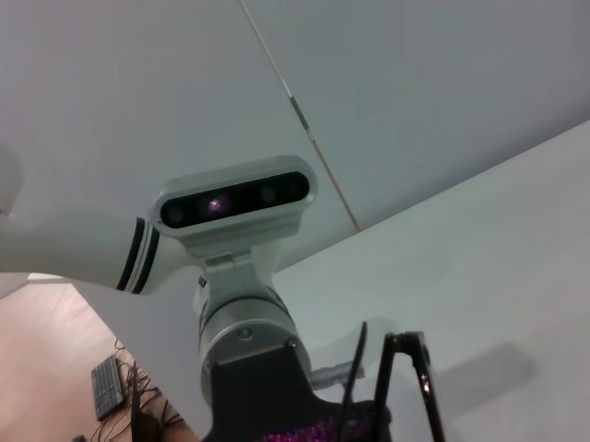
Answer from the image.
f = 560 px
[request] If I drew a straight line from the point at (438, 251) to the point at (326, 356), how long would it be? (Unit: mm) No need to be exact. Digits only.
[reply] 183
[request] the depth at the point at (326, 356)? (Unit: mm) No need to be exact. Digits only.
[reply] 578
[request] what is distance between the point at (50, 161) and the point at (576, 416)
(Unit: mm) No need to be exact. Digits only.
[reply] 631
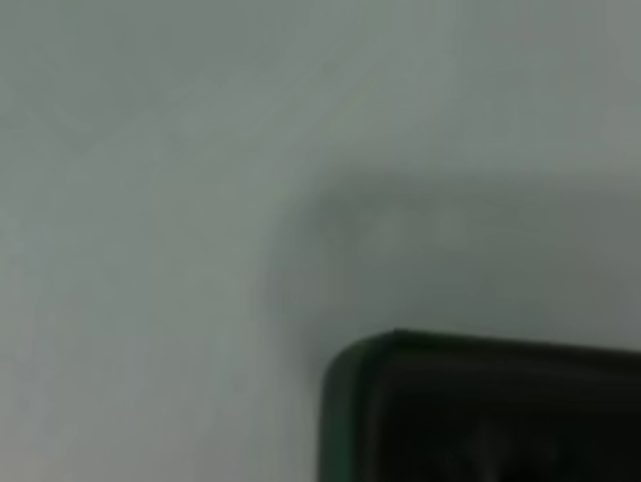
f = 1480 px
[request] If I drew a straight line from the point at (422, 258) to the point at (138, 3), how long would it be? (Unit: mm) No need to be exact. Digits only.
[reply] 58
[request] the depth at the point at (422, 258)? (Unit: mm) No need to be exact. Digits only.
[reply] 229
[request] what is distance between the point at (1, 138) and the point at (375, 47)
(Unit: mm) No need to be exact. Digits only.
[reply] 61
